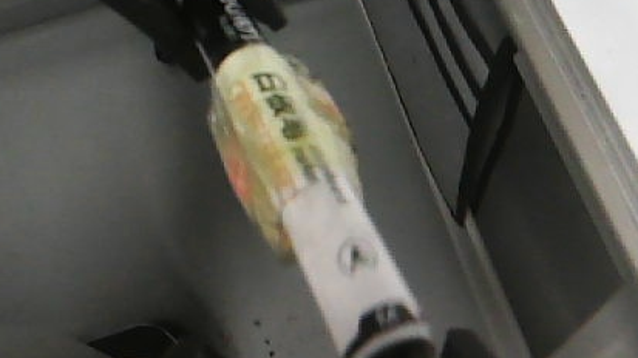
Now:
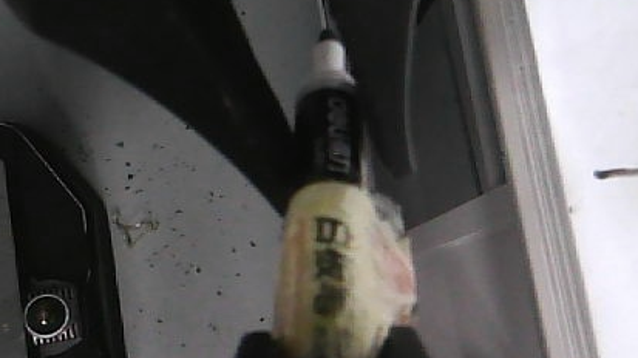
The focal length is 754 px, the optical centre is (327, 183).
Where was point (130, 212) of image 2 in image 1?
out of view
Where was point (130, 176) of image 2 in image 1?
[271, 354]
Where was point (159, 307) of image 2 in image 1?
out of view
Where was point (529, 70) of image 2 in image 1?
[614, 140]
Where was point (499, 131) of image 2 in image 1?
[602, 211]
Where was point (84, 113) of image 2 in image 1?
[220, 302]
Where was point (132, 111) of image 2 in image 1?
[264, 292]
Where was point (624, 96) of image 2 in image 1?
out of view
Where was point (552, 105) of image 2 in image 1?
out of view
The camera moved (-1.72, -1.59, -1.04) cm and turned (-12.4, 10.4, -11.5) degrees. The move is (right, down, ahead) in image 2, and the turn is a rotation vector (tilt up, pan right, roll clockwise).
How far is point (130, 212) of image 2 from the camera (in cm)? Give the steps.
Match in image 1: out of view, so can't triangulate
Depth by eye ~ 106.8 cm
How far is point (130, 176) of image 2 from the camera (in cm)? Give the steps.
Match in image 1: (271, 354)
Lens distortion: small
Without the rotation = (271, 354) rotated by (12.4, -10.4, 11.5) degrees = (116, 163)
Disparity in x = 116 - 130 = -14 px
Pixels from centre = 116 - 327 = -211 px
Depth = (focal length * move right - pixels from centre * move ahead) / disparity = (754 * (-1.72) - (-211) * (-1.04)) / (-14) = (-1296.88 - 219.44) / (-14) = -1516.32 / (-14) = 108.3 cm
